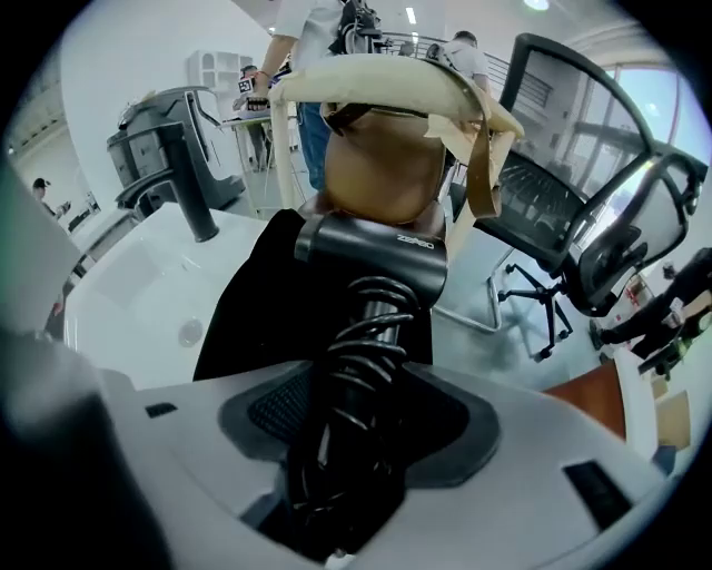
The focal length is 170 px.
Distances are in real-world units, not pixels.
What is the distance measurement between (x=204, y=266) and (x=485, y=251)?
1514 millimetres

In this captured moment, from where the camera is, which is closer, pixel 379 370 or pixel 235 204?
pixel 379 370

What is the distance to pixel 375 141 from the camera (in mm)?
245

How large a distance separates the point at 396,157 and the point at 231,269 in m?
0.32

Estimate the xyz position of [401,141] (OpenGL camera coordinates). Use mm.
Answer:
(78, 240, -235)

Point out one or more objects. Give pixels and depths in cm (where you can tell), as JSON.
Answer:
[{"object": "corded handle", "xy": [367, 334], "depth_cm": 9.7}, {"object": "bag", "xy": [263, 300]}]

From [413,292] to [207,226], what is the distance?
12.05 inches

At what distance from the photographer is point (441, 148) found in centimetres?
24.0

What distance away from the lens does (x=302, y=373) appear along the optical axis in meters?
0.08

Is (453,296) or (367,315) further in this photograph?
(453,296)

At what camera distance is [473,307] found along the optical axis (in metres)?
0.77

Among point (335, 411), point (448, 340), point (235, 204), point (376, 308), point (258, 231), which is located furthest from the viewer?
point (235, 204)

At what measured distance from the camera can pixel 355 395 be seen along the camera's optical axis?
0.266 ft

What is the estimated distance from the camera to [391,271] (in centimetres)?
11.2

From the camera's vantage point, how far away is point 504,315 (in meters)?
0.76

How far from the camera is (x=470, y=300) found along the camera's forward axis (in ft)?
2.62

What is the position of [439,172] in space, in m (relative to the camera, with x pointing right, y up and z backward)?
(0.166, 0.214, -0.276)

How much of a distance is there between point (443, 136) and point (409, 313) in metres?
0.21
